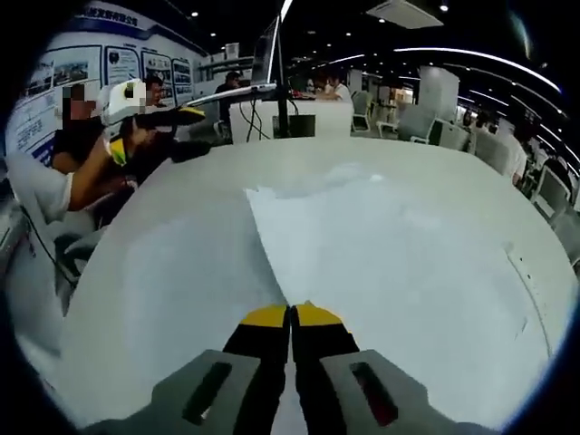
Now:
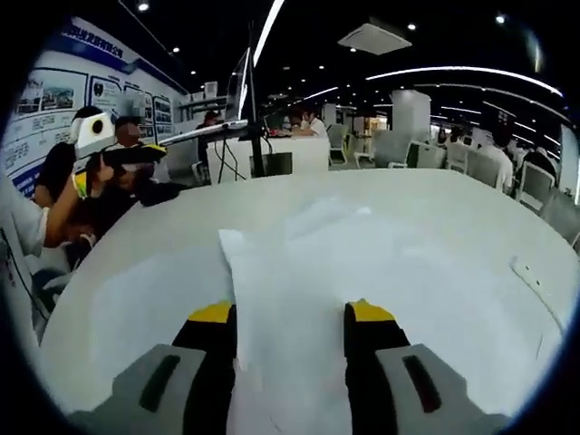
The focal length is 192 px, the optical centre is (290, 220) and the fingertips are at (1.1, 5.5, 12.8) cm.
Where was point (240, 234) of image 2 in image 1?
[266, 190]
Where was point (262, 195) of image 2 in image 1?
[286, 155]
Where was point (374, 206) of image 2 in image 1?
[388, 174]
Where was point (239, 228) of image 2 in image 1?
[264, 185]
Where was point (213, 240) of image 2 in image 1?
[239, 196]
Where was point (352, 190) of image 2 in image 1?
[370, 158]
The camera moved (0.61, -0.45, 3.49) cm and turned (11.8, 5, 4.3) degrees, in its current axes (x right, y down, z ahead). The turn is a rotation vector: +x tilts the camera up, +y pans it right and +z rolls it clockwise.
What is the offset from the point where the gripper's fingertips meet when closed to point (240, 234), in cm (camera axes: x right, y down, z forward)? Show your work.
Match in image 1: (266, 190)
Lens distortion: too large to triangulate
Estimated depth ~ 22.1 cm
Right of the camera = (x - centre x) * depth / focal length = (240 - 290) * 22.1 / 192 = -5.8 cm
Down from the camera = (y - centre y) * depth / focal length = (234 - 220) * 22.1 / 192 = 1.6 cm
From the fingertips = (right, down, depth) - fingertips = (-5.8, 1.6, 22.1) - (1.1, 5.5, 12.8) = (-6.9, -3.9, 9.3) cm
Is that point where the fingertips would close? no
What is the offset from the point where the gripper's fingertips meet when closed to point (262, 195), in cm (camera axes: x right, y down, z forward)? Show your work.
Match in image 1: (286, 155)
Lens distortion: small
Without the rotation = (286, 155) rotated by (-11.8, -5, -4.3) degrees = (266, 198)
Parallax in x = 266 - 262 = 4 px, too small to triangulate
Estimated depth ~ 34.0 cm
Right of the camera = (x - centre x) * depth / focal length = (262 - 290) * 34.0 / 192 = -5.0 cm
Down from the camera = (y - centre y) * depth / focal length = (195 - 220) * 34.0 / 192 = -4.4 cm
From the fingertips = (right, down, depth) - fingertips = (-5.0, -4.4, 34.0) - (1.1, 5.5, 12.8) = (-6.1, -9.9, 21.2) cm
Is that point where the fingertips would close? no
